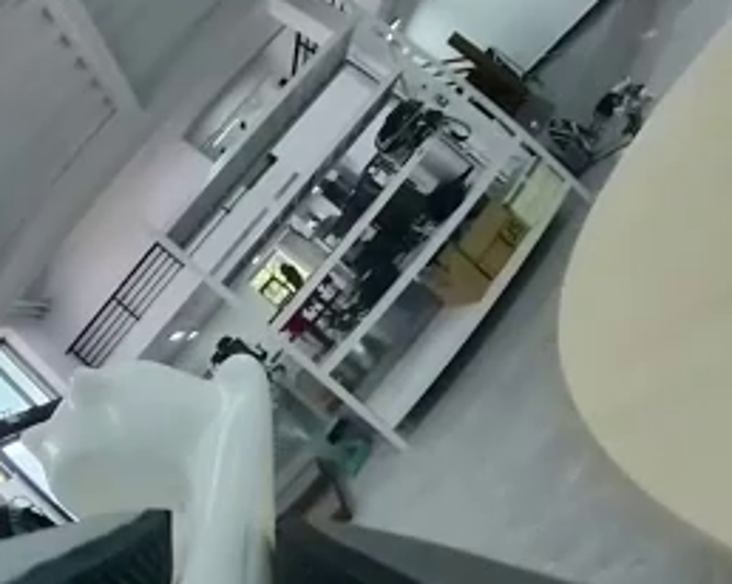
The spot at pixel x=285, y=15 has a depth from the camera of 2.96 m.
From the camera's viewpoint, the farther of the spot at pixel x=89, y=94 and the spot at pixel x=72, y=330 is the spot at pixel x=72, y=330.
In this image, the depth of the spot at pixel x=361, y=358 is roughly 2.87 m.
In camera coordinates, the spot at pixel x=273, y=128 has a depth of 2.55 m.
